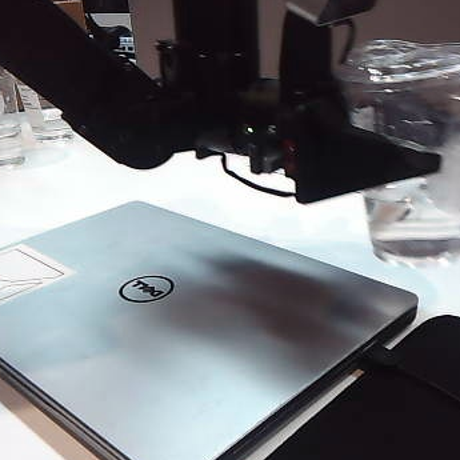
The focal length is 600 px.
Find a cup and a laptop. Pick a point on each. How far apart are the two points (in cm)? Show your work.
Cup: pixel (414, 94), depth ≈ 33.6 cm
Laptop: pixel (164, 334), depth ≈ 39.0 cm
Gap in the image plane ≈ 20.0 cm
Depth gap = 39.0 - 33.6 = 5.4 cm
Distance = √(gap in the image plane² + depth gap²) = √(20.0² + 5.4²) = 20.7 cm
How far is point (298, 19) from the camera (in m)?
0.362
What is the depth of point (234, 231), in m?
0.529
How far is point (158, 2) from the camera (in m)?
0.973
